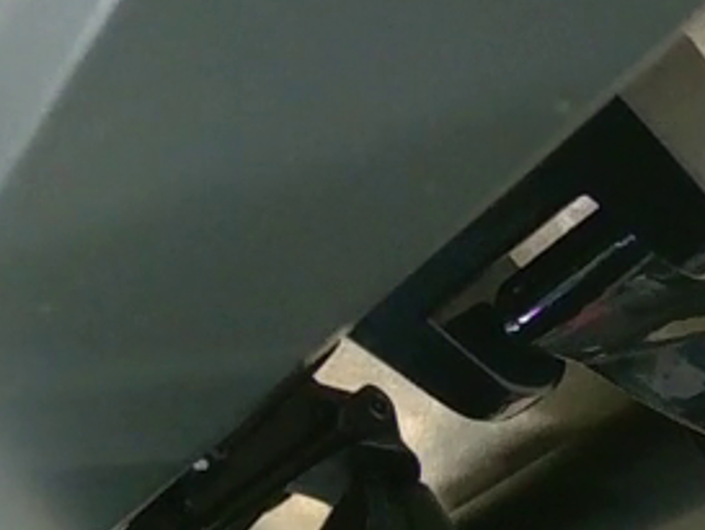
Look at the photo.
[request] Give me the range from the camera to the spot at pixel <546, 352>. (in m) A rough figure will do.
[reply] 0.10 metres
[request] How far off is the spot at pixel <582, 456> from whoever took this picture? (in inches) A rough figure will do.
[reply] 5 inches
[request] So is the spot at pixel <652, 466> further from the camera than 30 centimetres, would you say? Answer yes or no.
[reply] No
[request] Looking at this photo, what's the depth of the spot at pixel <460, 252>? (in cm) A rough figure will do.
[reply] 9 centimetres
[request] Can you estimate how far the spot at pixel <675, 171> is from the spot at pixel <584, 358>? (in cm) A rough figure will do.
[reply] 2 centimetres
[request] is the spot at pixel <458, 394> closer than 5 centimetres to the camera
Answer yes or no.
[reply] No
